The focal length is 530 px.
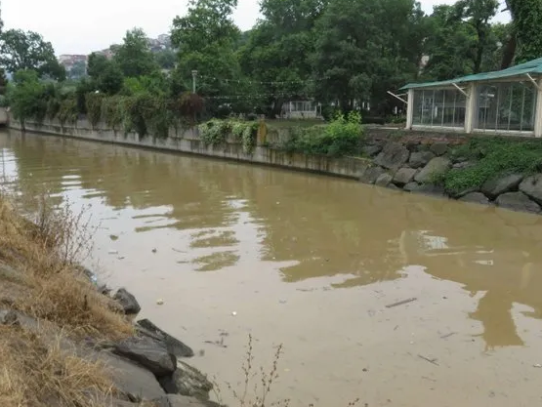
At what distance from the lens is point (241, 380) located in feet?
20.5

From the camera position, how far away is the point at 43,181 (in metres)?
21.9

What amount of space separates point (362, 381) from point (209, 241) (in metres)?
6.86

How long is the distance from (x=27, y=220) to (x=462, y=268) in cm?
874

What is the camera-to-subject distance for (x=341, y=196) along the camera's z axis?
1920 cm

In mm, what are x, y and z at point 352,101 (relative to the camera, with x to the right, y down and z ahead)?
(5018, -6313, 32938)

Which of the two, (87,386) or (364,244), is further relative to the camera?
(364,244)

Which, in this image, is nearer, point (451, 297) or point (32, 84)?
point (451, 297)

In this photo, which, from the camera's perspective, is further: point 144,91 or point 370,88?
point 144,91

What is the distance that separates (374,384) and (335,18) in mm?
26153

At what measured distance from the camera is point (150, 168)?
1062 inches

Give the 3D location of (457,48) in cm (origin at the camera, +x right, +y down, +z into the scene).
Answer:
(1053, -879, 3013)

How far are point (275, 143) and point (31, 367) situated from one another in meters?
22.9

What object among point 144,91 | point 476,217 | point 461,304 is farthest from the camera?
point 144,91

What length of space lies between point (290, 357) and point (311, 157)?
1844 centimetres

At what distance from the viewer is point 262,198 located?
18744mm

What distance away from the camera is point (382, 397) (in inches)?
231

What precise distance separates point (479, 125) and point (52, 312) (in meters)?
19.2

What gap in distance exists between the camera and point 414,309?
844cm

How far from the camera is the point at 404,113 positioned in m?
35.2

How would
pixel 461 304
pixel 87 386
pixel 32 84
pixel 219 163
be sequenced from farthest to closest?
1. pixel 32 84
2. pixel 219 163
3. pixel 461 304
4. pixel 87 386

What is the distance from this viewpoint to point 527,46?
91.0 ft

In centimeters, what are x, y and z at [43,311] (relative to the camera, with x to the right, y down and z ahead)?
(-247, 117, 571)
